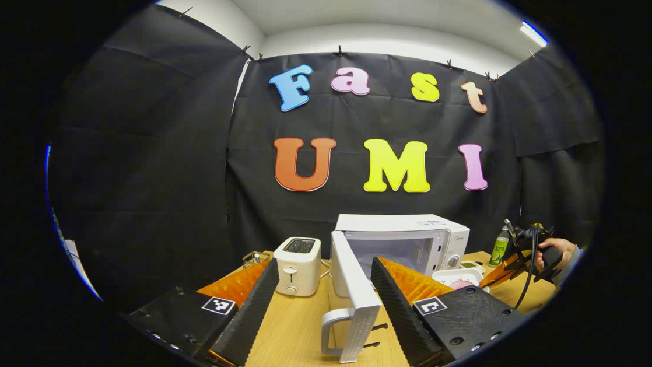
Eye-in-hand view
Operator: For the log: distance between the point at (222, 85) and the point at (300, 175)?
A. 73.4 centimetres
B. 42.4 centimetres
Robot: A
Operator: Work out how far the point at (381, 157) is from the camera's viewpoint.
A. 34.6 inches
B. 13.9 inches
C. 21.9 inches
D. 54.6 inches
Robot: A
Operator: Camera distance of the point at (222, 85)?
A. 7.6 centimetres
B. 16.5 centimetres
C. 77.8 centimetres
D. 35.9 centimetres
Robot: C
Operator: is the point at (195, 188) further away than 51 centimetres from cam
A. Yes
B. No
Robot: A
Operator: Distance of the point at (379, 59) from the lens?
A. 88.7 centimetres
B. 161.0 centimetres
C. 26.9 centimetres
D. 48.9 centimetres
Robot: A
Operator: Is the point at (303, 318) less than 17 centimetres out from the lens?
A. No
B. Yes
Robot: A
